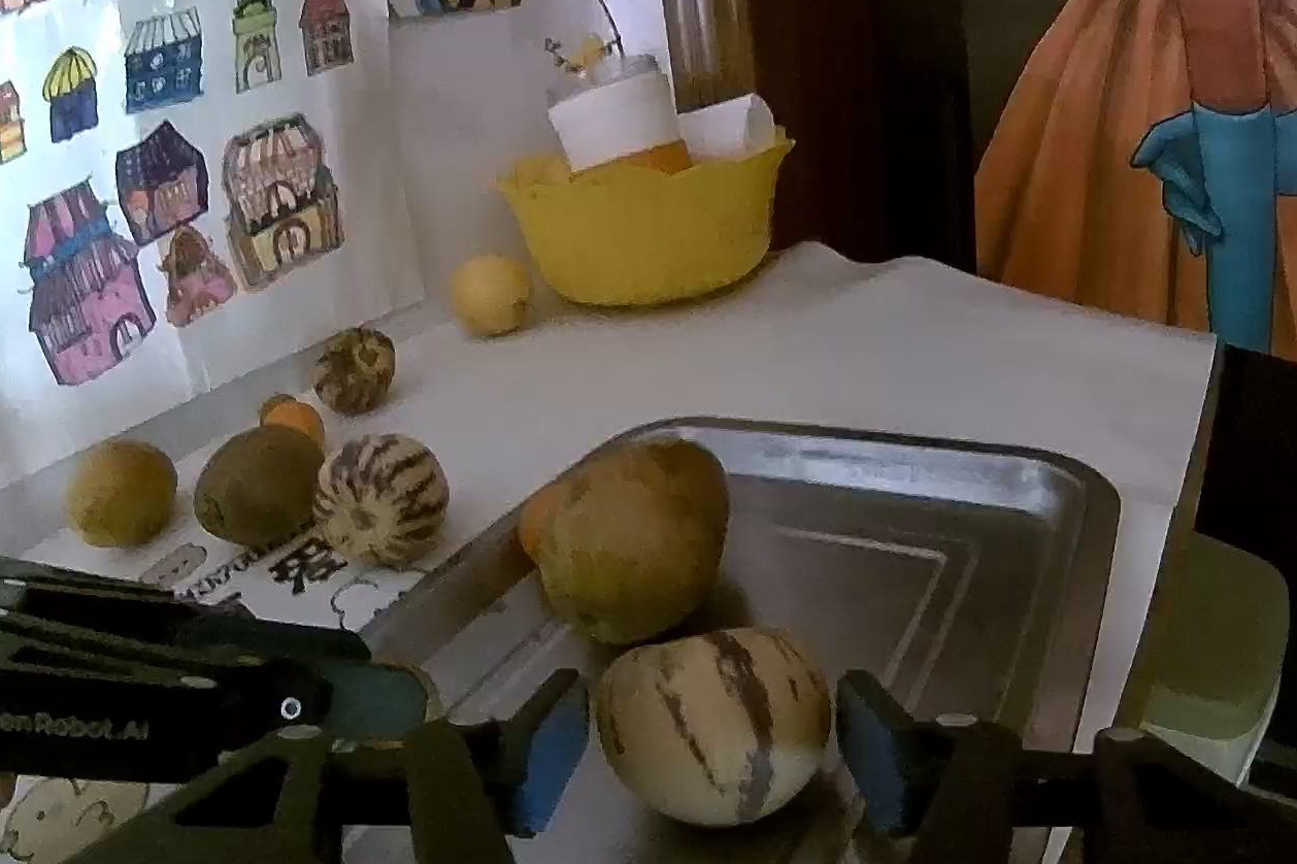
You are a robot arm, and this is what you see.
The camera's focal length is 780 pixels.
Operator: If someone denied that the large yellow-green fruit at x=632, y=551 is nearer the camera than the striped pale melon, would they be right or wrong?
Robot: Right.
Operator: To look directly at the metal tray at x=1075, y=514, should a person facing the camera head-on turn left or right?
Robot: Left.
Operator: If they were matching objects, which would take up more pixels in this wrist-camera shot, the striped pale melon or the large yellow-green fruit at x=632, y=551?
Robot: The striped pale melon.
